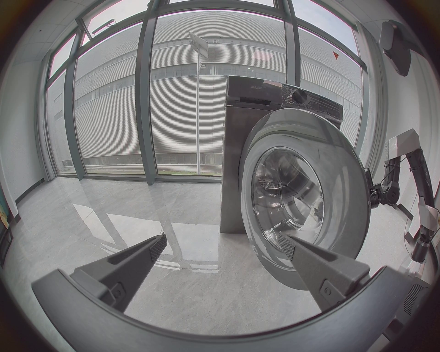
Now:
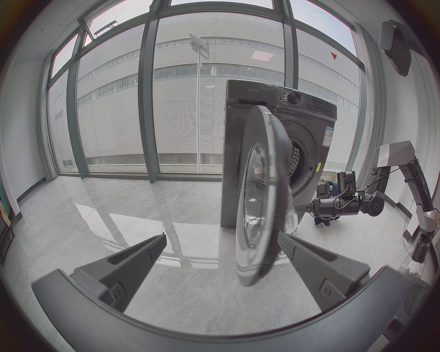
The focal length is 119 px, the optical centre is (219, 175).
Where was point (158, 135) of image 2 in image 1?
[158, 135]
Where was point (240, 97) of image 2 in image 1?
[242, 95]
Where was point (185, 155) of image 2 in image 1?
[184, 155]
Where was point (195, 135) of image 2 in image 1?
[195, 135]
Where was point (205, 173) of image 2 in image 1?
[204, 174]
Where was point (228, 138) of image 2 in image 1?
[228, 137]
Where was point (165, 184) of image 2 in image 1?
[163, 186]
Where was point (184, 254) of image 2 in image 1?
[184, 259]
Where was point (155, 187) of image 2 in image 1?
[153, 189]
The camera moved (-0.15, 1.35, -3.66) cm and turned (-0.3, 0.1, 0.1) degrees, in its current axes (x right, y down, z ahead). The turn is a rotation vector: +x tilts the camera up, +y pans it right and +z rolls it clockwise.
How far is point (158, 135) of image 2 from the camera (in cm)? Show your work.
Match in image 1: (158, 135)
Lens distortion: too large to triangulate
Estimated depth ≈ 120.8 cm
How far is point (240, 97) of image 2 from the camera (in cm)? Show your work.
Match in image 1: (242, 95)
Lens distortion: too large to triangulate
Estimated depth ≈ 42.0 cm
